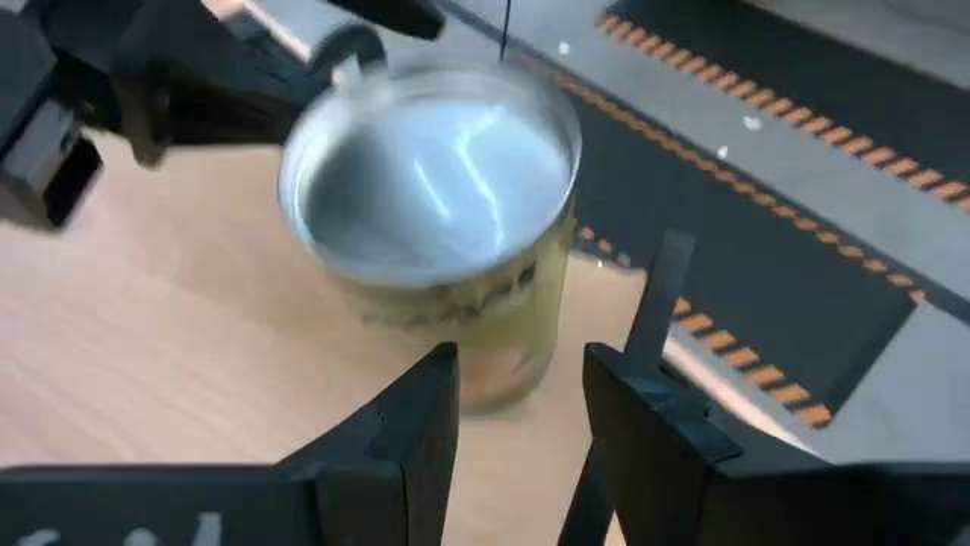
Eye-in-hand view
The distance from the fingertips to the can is 0.057 meters.
